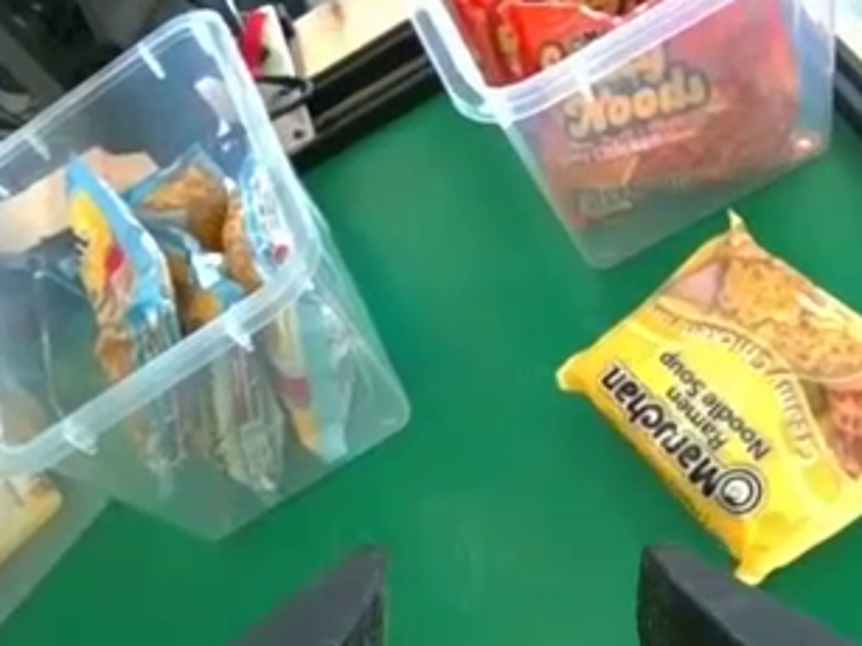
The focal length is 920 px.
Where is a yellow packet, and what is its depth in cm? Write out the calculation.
Pixel: (753, 386)
Endpoints: (673, 487), (855, 316)
Size in the image = sqrt((855 - 673)^2 + (487 - 316)^2) = 250 px
Actual size: about 10.7 cm
Depth = focal length * actual size / size in the image = 920 * 10.7 / 250 = 39.4 cm
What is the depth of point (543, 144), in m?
0.409
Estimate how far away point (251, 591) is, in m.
0.514
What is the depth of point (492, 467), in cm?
48.5
